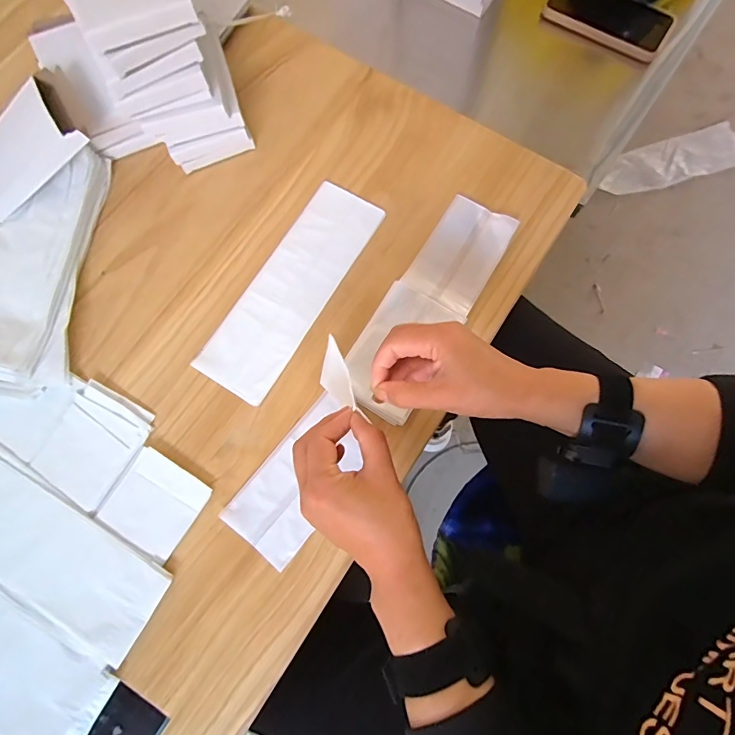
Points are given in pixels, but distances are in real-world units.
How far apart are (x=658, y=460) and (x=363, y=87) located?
0.503 metres

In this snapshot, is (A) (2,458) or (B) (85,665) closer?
(B) (85,665)

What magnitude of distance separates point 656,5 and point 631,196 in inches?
21.18

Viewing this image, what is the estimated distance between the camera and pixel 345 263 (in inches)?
18.16

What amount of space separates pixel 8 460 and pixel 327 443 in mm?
345

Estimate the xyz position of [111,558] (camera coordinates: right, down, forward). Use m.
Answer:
(-0.234, 0.174, 0.390)

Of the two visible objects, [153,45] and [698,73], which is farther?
[698,73]

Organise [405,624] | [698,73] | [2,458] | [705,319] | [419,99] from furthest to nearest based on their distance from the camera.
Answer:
[698,73], [705,319], [419,99], [2,458], [405,624]

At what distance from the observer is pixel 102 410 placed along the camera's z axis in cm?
42.7

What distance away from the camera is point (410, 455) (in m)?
0.423

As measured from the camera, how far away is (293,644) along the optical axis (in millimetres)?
376

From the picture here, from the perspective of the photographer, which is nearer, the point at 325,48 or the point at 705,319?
the point at 325,48

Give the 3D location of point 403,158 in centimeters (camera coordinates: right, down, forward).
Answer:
(4.1, -24.0, 49.2)

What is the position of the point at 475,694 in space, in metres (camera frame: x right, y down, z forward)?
(0.062, 0.188, 0.245)

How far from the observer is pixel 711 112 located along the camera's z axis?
1.129 m

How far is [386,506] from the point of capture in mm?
282

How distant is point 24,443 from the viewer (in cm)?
42.3

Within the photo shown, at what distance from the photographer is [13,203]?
456 mm

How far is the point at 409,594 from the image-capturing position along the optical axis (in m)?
0.261

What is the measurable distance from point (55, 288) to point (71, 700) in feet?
1.240

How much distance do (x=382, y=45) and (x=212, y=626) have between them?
0.789 m

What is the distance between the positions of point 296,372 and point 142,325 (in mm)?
179

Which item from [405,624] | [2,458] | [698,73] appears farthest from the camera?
[698,73]
